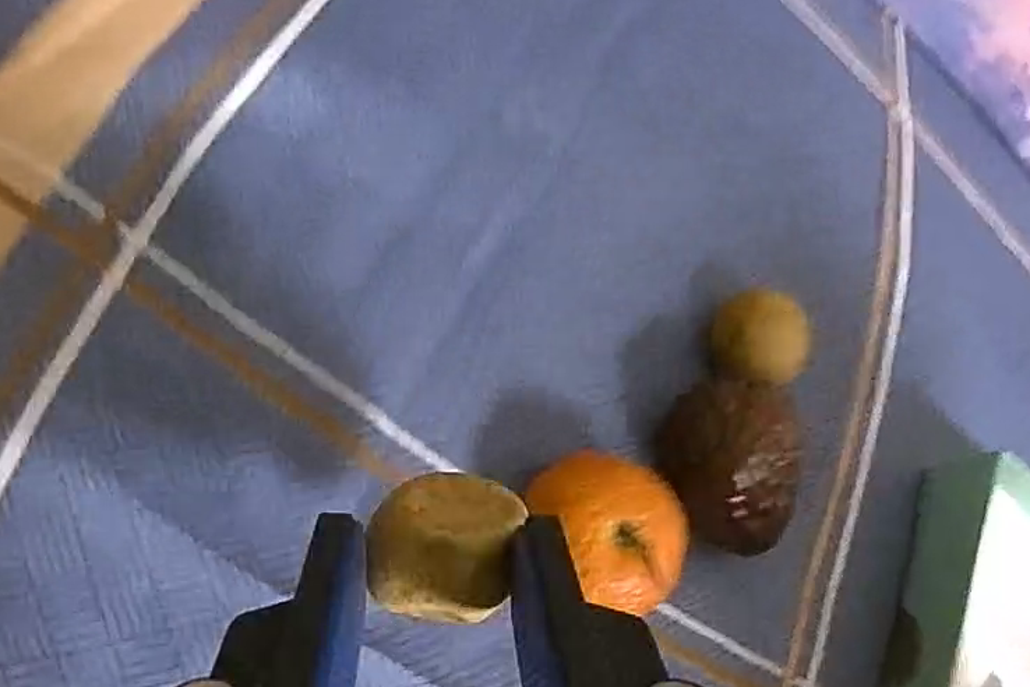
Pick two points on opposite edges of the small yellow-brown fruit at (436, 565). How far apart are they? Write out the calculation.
Physical size ≈ 2.2 cm
Edge pixels: (425, 619), (457, 473)
Apparent size = √((457 − 425)² + (619 − 473)²) = 149 px
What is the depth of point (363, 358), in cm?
17.0
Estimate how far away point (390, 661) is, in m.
0.154
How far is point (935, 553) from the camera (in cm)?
21.8
